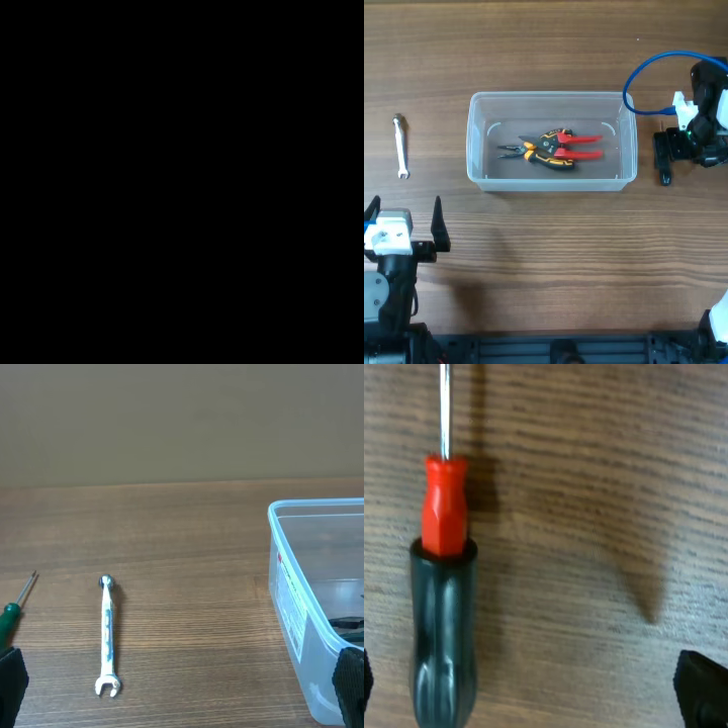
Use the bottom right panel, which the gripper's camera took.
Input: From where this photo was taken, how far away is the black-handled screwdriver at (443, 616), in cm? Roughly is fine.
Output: About 9 cm.
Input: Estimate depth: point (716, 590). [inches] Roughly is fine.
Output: About 4 in.
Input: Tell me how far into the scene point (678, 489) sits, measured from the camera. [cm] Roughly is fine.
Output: About 9 cm.
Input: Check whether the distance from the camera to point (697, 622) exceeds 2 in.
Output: Yes.
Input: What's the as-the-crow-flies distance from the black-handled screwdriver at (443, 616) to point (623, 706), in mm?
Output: About 84 mm.
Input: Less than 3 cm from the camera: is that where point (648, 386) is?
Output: No.
